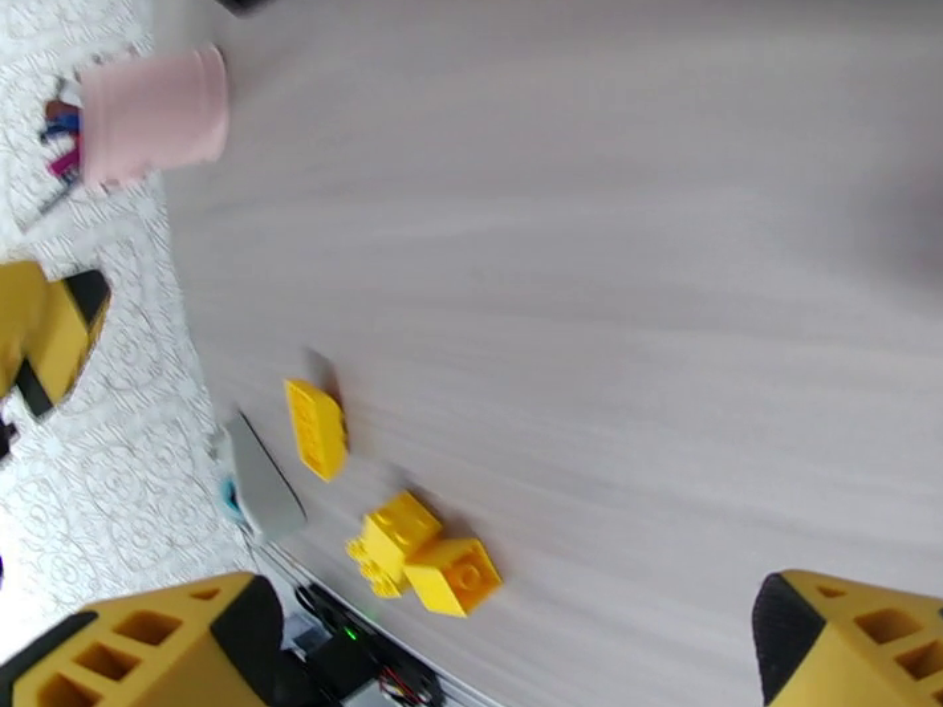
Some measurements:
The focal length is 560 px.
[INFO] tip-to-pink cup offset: Left by 9.8 inches, then up by 3.5 inches, then forward by 10.2 inches
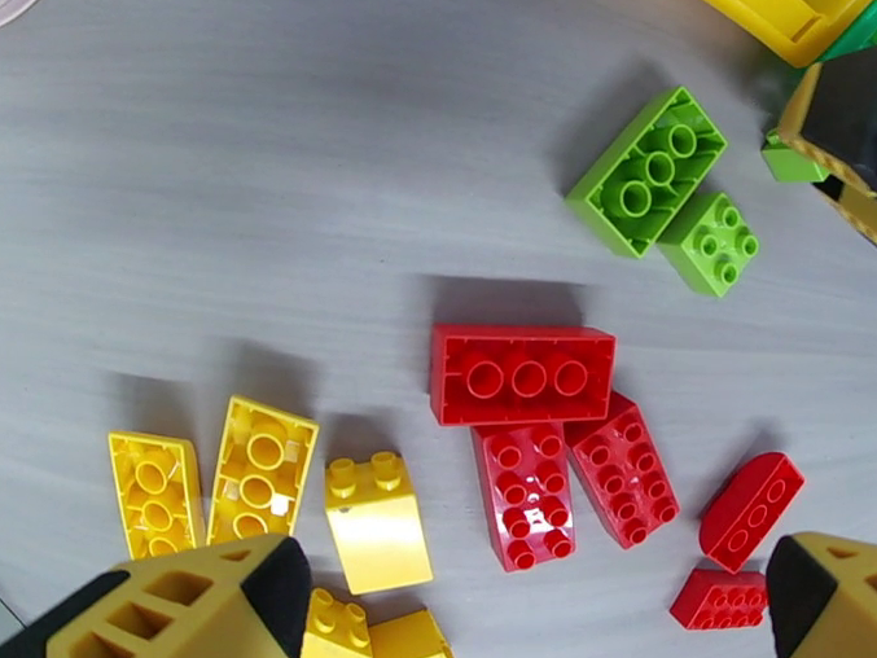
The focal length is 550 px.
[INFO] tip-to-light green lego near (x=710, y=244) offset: Right by 3.0 inches, then up by 0.6 inches, then forward by 5.7 inches
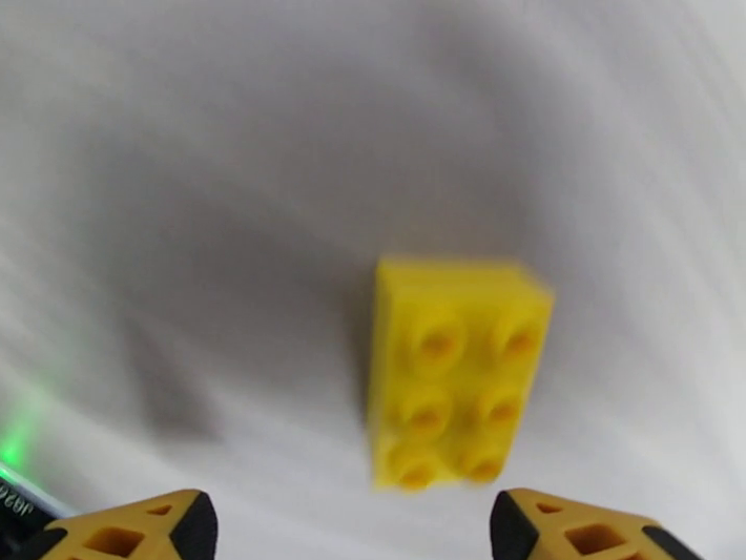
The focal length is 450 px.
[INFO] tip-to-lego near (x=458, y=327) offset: Right by 0.7 inches, then up by 1.8 inches, then forward by 0.3 inches
